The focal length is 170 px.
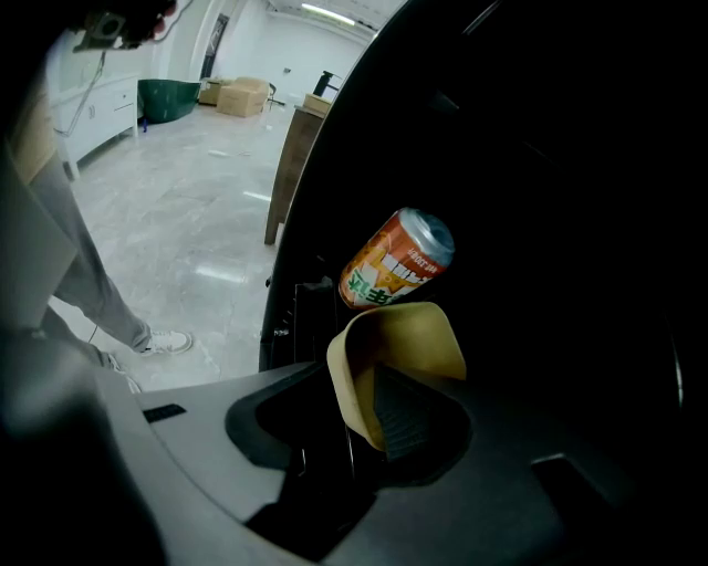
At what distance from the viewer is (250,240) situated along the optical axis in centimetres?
95.9

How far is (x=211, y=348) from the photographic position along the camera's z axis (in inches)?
23.21

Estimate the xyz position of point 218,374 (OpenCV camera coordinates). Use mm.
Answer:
(-573, 410, 553)

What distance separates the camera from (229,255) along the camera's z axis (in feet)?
2.76

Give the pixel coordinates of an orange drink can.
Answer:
[398, 260]

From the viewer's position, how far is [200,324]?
61.0 centimetres

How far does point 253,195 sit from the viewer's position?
3.804 feet

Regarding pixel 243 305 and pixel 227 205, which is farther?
pixel 227 205

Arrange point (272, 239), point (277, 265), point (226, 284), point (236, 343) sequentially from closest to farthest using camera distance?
point (277, 265)
point (236, 343)
point (226, 284)
point (272, 239)

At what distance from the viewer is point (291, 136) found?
0.49 m

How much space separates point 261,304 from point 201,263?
1.374ft

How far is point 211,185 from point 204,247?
2.170 ft

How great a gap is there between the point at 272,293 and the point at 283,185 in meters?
0.60

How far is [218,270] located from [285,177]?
605 millimetres

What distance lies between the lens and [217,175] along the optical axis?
1.07 meters

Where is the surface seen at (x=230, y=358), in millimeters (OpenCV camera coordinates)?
(-539, 355, 614)

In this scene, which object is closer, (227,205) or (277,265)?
(277,265)

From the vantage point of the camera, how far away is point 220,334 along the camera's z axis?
0.64m
